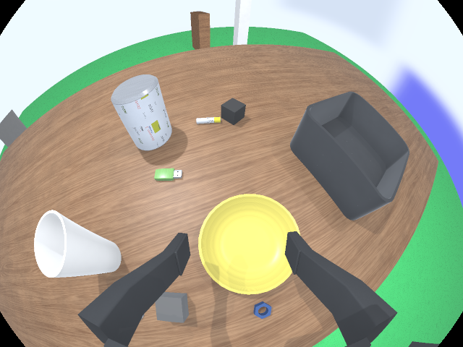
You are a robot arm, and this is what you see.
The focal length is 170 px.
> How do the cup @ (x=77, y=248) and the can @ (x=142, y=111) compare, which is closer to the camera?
the cup
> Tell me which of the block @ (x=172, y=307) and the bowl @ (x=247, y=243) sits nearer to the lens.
the block
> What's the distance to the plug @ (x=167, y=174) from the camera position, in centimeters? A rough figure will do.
about 23 cm
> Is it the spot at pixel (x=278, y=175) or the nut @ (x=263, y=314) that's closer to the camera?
the nut @ (x=263, y=314)
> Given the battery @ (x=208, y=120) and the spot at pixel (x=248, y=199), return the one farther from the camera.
the battery @ (x=208, y=120)
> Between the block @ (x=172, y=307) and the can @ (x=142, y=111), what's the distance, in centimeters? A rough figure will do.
about 24 cm
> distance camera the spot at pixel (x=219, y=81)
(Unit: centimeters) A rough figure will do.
about 38 cm
